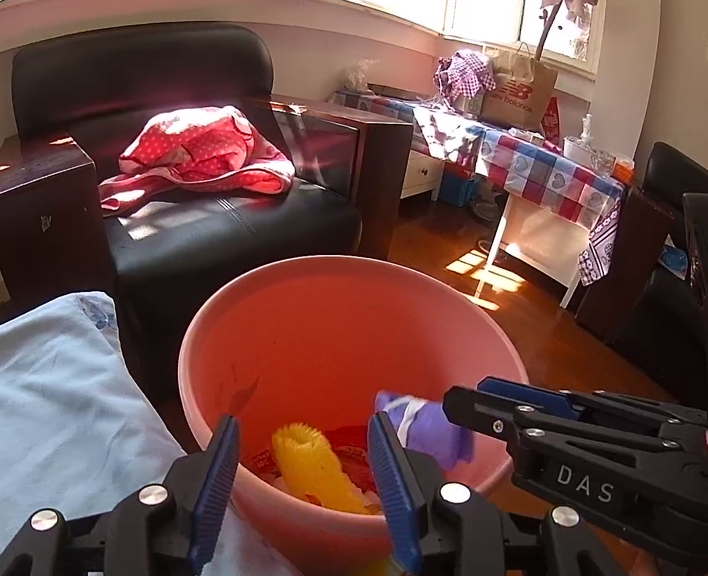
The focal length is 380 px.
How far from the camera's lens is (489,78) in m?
1.411

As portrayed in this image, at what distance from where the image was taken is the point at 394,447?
96 millimetres

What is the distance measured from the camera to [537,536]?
6.5 cm

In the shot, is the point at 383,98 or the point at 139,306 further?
the point at 383,98

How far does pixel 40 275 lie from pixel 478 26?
2347mm

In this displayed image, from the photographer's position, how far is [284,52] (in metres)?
1.316

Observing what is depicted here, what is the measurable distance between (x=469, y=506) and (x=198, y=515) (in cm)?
5.9

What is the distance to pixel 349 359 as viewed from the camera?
1.160ft

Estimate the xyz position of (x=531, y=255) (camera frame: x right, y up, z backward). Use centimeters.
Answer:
(71.6, 14.2, -141.5)

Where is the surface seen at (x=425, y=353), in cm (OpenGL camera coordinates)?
(6.3, -5.6, -32.4)

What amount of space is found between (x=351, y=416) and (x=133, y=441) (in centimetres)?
25.2

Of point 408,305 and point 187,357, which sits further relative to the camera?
point 408,305

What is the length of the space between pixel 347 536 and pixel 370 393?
0.229 m

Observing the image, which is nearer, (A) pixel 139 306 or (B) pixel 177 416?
(A) pixel 139 306

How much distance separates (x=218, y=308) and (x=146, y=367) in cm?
47.3

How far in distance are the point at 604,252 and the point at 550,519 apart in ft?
4.278

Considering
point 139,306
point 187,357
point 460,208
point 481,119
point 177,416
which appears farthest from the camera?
point 460,208

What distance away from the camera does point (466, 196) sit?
203.5cm

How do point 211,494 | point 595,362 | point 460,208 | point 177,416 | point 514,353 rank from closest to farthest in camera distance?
point 211,494, point 514,353, point 177,416, point 595,362, point 460,208

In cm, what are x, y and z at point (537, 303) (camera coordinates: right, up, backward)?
(70.6, -4.3, -133.5)

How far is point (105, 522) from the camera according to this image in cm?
5.8

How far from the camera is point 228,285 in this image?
257 millimetres

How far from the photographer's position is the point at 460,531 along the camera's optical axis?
0.209 ft
